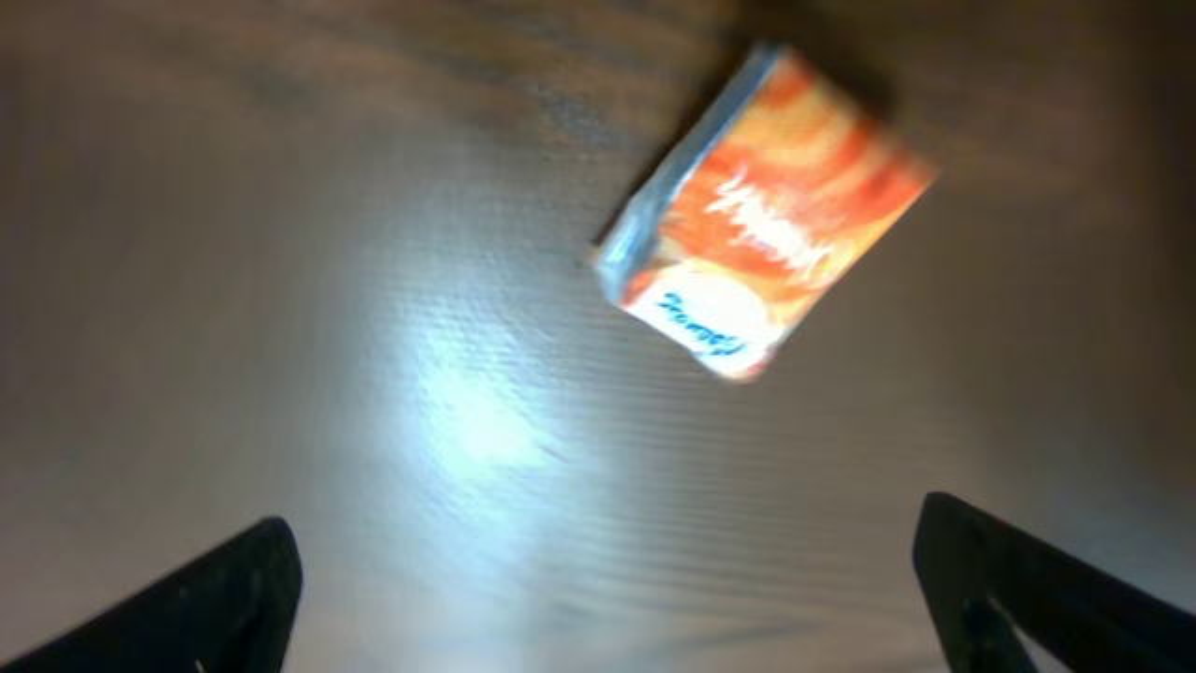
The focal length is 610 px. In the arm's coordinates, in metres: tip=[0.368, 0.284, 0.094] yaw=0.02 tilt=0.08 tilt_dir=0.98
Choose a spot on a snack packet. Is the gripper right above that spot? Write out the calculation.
Snack packet: at (787, 180)
Spot straight below the gripper: (578, 326)
Error right in the image ≈ 0.050 m
Error up in the image ≈ 0.049 m
Image right, in the arm's axes = (cos(yaw), sin(yaw)) = (cos(0.02), sin(0.02)) = (1.000, 0.020)
Image up, in the arm's axes = (-sin(yaw), cos(yaw)) = (-0.020, 1.000)
Move = error right × image right + error up × image up = 0.050 × (1.000, 0.020) + 0.049 × (-0.020, 1.000) = (0.049, 0.050) m
Target = tip + move = (0.368, 0.284) + (0.049, 0.050) = (0.417, 0.334) m
Distance to move = √(0.049² + 0.050²) = 0.070 m
Lined up (within 0.02 m)? 0.070 ≥ 0.02, so no
